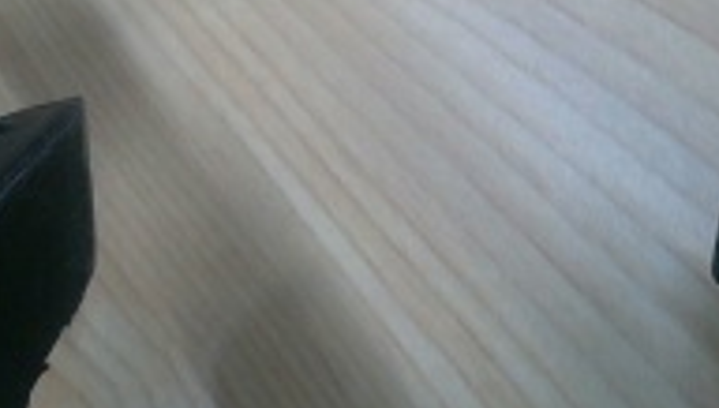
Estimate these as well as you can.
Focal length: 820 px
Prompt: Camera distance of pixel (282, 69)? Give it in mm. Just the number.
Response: 140

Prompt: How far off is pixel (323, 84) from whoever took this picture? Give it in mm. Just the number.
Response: 137

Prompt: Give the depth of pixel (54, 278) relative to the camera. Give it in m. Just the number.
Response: 0.087

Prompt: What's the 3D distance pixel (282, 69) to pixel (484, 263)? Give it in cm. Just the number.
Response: 5.0

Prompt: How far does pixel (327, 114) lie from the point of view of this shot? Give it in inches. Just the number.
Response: 5.3

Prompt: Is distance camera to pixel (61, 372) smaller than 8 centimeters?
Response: No.

